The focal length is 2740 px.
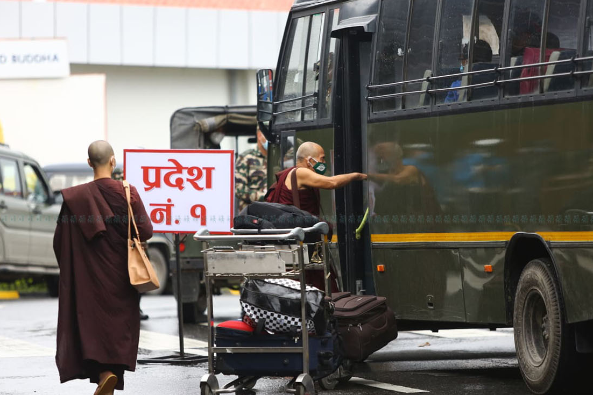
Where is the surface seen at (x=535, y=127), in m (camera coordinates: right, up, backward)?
(1.53, 0.45, -17.50)

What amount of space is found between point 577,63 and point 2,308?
21977mm

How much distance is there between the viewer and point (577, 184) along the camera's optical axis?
652 inches

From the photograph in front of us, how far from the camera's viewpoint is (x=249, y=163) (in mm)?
31600

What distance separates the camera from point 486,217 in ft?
61.5

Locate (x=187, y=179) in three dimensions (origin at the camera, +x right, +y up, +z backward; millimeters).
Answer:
(-912, 149, -22891)

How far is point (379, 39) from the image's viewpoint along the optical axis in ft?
71.7

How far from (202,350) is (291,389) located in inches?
303

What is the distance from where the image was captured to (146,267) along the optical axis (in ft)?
59.2

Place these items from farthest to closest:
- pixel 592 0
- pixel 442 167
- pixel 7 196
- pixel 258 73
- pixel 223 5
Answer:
pixel 223 5
pixel 7 196
pixel 258 73
pixel 442 167
pixel 592 0

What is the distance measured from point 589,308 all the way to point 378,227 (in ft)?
17.4

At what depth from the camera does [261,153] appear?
103 ft

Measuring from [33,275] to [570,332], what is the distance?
26.5 metres

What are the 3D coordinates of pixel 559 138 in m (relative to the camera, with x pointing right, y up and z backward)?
(1.63, 0.36, -16.95)

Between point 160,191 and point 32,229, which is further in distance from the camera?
point 32,229

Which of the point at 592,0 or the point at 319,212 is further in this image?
the point at 319,212

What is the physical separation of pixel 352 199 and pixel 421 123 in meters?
2.46

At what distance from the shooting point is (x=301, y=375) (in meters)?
17.2

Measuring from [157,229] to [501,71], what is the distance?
5.32 meters

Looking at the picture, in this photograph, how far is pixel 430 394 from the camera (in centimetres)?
1851

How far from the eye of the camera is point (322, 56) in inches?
930

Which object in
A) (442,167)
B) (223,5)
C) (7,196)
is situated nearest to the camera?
(442,167)
